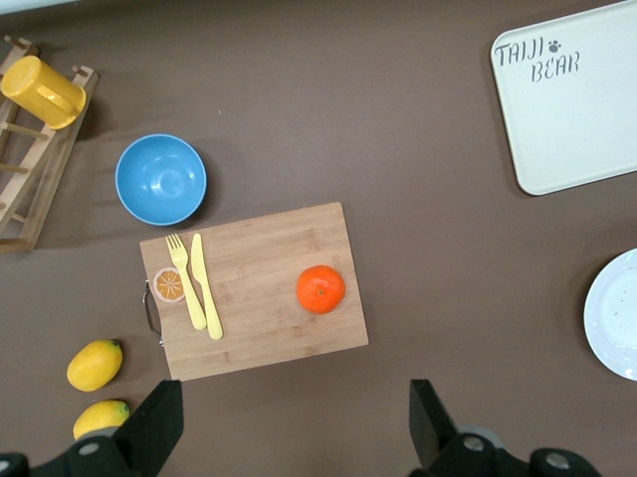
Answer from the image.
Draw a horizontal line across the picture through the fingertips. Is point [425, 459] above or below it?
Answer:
In the picture, point [425, 459] is below the fingertips.
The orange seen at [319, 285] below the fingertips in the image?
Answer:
No.
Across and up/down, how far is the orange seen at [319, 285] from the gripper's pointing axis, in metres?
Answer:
Shift 0.007 m right and 0.036 m down.
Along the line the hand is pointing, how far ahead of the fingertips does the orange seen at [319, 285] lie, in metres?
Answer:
0.398 m more.
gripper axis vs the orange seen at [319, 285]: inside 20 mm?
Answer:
no
